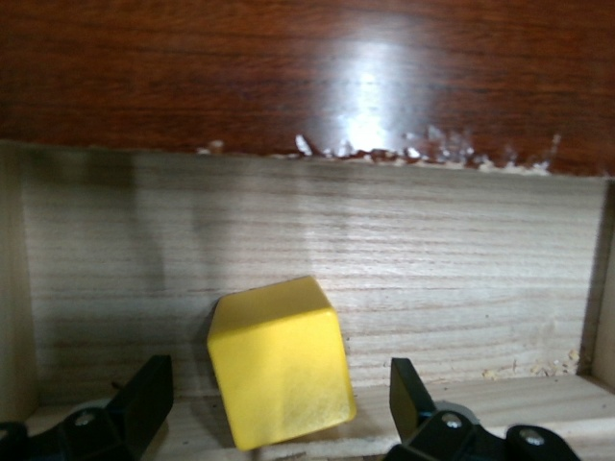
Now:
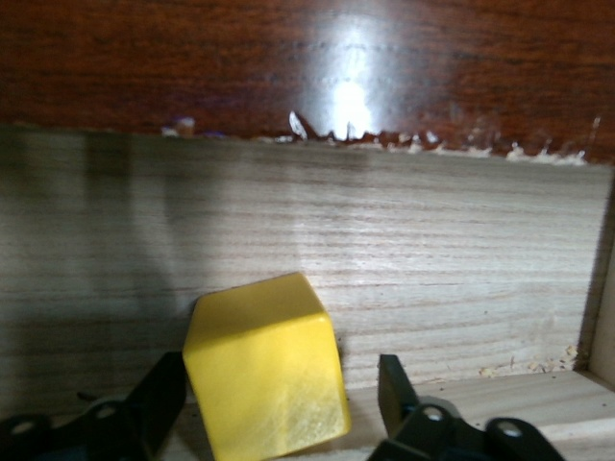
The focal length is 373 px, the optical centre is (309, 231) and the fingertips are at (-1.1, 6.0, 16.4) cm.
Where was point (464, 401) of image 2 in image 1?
[467, 400]
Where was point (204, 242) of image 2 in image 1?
[225, 248]
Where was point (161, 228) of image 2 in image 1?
[188, 235]
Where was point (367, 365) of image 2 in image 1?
[374, 364]
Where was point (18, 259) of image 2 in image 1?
[66, 262]
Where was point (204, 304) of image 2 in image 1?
[224, 303]
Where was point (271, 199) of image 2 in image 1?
[285, 209]
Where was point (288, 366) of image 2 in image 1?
[298, 355]
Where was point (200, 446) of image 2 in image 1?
[219, 432]
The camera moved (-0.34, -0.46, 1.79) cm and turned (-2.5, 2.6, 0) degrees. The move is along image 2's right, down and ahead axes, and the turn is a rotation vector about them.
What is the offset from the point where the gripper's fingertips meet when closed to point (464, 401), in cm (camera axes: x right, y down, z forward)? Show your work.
Match in image 1: (467, 400)
Lens distortion: small
Without the rotation = (467, 400) rotated by (2.5, -2.6, 0) degrees = (445, 378)
Parallax in y = 378 - 401 = -23 px
Pixels from centre = 378 - 231 = 147 px
Depth = (focal length * move down - pixels from centre * move ahead) / parallax = (373 * (-0.46) - 147 * 1.79) / (-23) = (-171.58 - 263.13) / (-23) = -434.71 / (-23) = 18.9 cm
Right of the camera = (x - centre x) * depth / focal length = (464 - 309) * 18.9 / 373 = 7.9 cm
Down from the camera = (y - centre y) * depth / focal length = (401 - 231) * 18.9 / 373 = 8.6 cm
From the fingertips = (right, down, depth) - fingertips = (7.9, 8.6, 18.9) - (-1.1, 6.0, 16.4) = (9.0, 2.6, 2.5) cm
Between the fingers? no
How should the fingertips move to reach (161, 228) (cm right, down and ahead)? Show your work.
Match in image 1: (188, 235)
Lens distortion: small
Without the rotation = (188, 235) rotated by (2.5, -2.6, 0) degrees = (169, 219)
Parallax in y = 219 - 228 = -9 px, too small to triangulate
Depth by eye ~ 15.8 cm
Right of the camera = (x - centre x) * depth / focal length = (161 - 309) * 15.8 / 373 = -6.3 cm
Down from the camera = (y - centre y) * depth / focal length = (228 - 231) * 15.8 / 373 = -0.1 cm
From the fingertips = (right, down, depth) - fingertips = (-6.3, -0.1, 15.8) - (-1.1, 6.0, 16.4) = (-5.2, -6.1, -0.6) cm
Between the fingers? no
